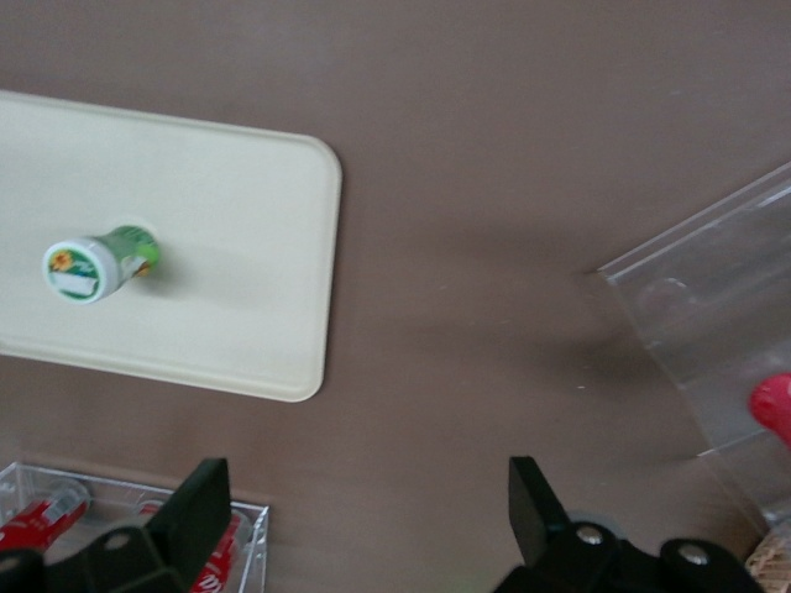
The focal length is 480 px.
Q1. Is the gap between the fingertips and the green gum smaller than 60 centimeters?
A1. Yep.

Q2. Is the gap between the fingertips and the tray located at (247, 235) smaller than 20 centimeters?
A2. Nope.

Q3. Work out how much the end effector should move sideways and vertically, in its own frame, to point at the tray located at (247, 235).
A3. 13.8 centimeters to the left and 7.3 centimeters up.

